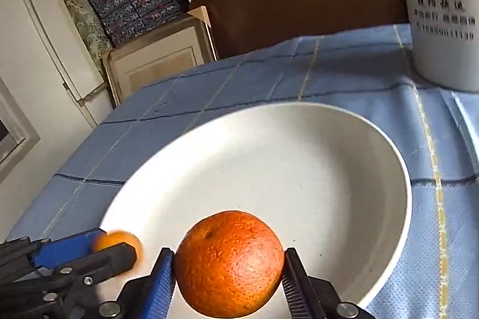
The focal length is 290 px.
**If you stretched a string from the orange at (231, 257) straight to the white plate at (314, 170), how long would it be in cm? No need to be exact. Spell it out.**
Sixteen centimetres.

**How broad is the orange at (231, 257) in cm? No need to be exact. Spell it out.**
Four centimetres.

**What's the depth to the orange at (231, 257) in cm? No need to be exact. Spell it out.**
Eleven centimetres.

